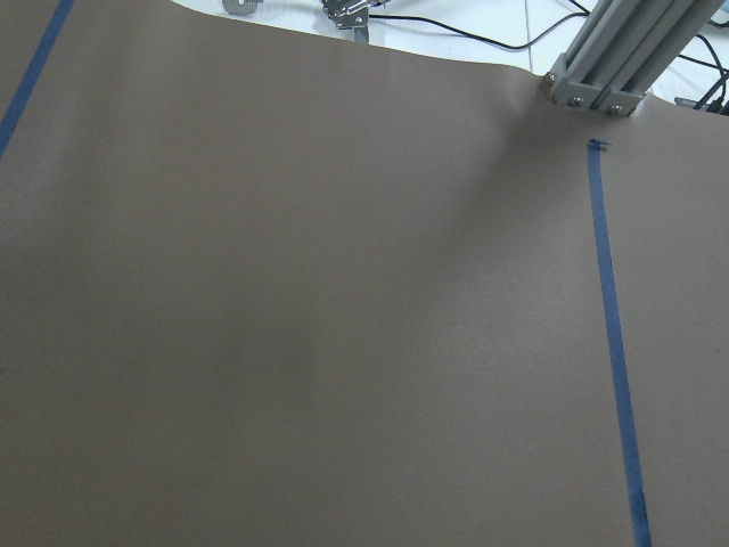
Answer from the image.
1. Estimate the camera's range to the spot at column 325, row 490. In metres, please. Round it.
Approximately 0.27 metres.
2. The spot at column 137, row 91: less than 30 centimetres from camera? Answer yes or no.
No
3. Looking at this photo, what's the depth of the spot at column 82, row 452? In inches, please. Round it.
It's roughly 10 inches from the lens.
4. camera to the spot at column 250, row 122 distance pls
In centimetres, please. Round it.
36 centimetres or so.
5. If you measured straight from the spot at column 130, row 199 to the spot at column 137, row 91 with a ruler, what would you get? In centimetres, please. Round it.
Around 9 centimetres, point to point.
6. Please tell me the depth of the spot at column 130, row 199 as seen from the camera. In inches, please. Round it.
Roughly 13 inches.
